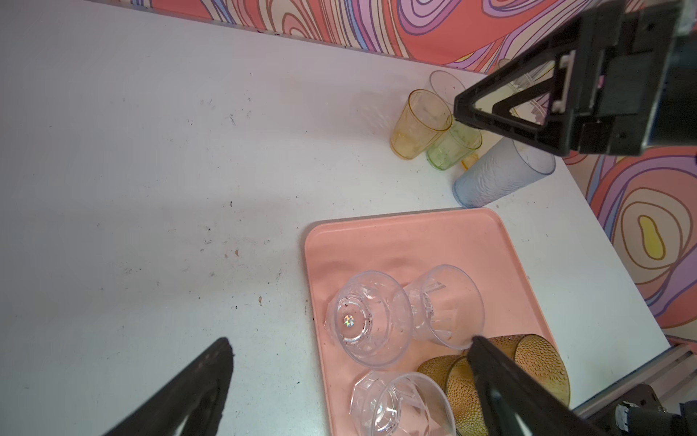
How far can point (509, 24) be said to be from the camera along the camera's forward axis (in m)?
0.623

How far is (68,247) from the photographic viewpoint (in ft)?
0.840

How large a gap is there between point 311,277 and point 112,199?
24.9 cm

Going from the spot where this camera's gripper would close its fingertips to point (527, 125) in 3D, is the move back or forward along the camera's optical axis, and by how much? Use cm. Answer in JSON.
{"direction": "forward", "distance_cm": 5.7}

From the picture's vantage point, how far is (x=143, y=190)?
0.983 ft

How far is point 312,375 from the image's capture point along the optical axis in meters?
0.280

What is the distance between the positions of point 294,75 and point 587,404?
70.9 centimetres

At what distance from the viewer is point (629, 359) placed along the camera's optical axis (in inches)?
17.43

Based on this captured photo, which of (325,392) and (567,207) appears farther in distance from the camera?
(567,207)

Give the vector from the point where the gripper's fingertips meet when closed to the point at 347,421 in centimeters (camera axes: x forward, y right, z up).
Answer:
(17.8, -0.3, -16.7)

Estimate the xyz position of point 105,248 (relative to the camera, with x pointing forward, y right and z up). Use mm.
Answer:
(266, -267, -35)

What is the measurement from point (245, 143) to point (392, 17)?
17.42 inches

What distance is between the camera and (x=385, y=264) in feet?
1.187

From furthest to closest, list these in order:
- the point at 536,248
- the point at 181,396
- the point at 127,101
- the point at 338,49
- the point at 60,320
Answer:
the point at 338,49 → the point at 536,248 → the point at 127,101 → the point at 60,320 → the point at 181,396

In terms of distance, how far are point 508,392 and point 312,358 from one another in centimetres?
25.6

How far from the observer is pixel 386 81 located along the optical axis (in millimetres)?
541

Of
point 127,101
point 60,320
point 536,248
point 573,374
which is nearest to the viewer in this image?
point 60,320

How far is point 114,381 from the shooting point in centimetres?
22.9

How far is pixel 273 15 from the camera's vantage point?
492 millimetres

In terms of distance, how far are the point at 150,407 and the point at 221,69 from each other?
1.555 ft

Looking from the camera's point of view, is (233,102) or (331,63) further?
(331,63)

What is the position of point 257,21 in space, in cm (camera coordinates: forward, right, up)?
(49.4, -18.6, 36.6)

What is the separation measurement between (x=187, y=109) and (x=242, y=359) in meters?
0.333

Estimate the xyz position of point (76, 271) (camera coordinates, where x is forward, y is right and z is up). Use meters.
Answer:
(0.251, -0.281, -0.056)

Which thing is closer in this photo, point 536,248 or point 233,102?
point 233,102

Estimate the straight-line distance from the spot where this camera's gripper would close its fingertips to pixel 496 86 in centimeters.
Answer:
17.9

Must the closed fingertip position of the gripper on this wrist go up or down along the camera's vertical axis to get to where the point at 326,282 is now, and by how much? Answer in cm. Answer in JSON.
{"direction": "down", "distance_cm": 3.5}
